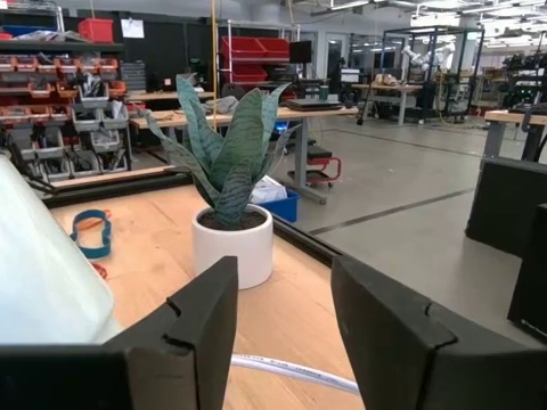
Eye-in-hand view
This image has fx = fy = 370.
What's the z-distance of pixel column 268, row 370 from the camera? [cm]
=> 30.4 centimetres
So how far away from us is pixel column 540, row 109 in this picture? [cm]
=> 234.4 centimetres
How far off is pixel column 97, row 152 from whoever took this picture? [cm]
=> 216.2 centimetres
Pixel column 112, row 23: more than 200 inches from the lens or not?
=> no
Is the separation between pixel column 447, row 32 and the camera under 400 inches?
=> yes
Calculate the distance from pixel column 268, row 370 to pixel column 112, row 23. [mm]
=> 2308 millimetres
